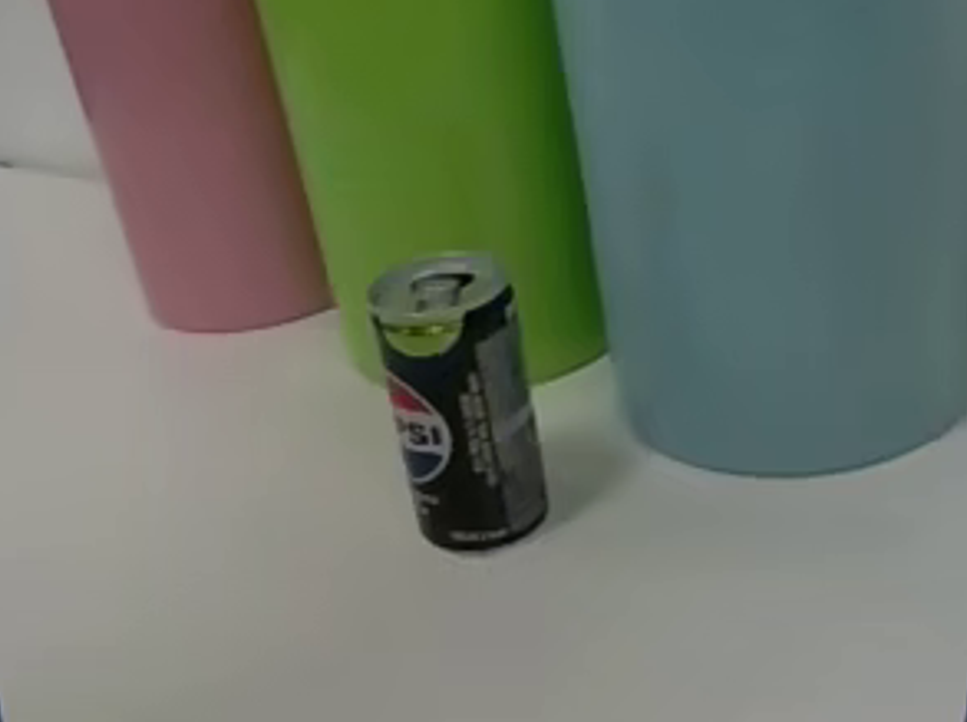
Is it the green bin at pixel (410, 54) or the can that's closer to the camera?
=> can
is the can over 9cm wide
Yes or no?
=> no
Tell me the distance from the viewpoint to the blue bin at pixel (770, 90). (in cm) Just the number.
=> 43.7
